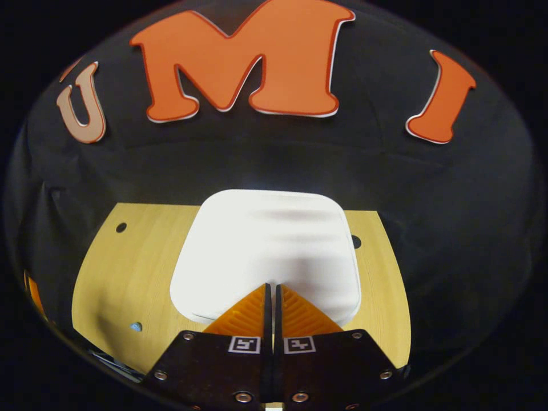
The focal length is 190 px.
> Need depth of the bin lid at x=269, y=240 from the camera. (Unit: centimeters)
21.3 cm
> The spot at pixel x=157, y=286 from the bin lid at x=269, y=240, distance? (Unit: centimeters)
40.2 cm
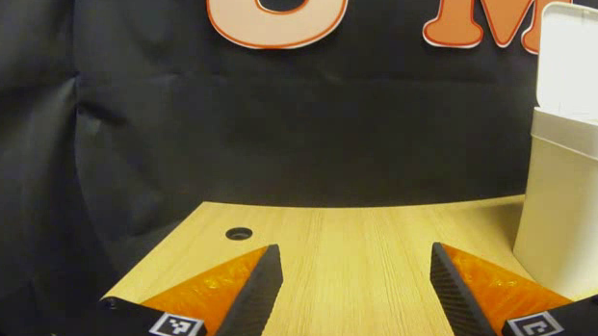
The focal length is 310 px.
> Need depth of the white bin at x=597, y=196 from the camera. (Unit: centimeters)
22.7 cm
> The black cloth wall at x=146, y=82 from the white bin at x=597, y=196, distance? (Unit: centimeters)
78.8 cm
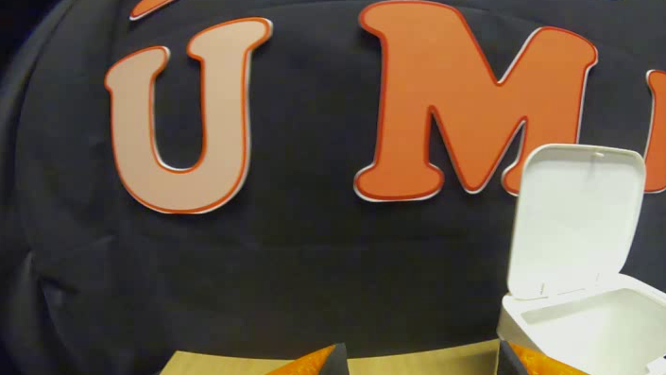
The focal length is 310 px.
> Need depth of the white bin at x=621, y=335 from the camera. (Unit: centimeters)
21.0 cm
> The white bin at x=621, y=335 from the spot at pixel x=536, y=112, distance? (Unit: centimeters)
38.2 cm
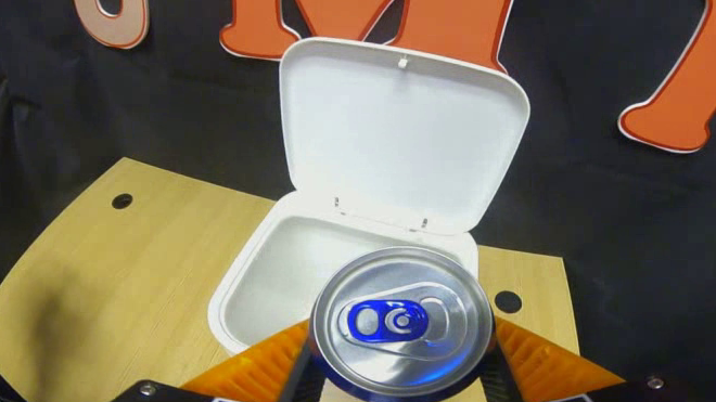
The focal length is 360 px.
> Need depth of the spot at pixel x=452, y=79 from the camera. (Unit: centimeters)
20.3 cm
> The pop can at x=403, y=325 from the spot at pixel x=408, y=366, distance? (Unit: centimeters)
1.5 cm
